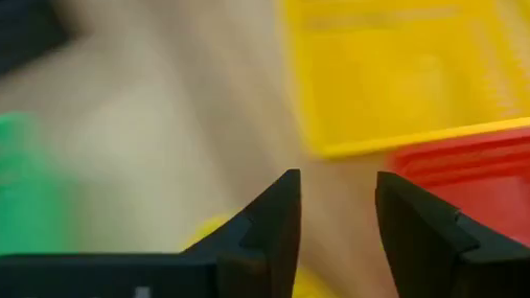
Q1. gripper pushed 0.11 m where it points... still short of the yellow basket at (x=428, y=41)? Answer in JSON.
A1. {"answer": true}

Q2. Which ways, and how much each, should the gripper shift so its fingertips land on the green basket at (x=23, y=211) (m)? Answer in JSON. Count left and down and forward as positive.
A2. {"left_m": 0.163, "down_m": 0.051, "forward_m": 0.055}

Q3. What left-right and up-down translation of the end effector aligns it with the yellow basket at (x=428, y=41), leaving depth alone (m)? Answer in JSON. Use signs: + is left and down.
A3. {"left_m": -0.075, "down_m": -0.025}

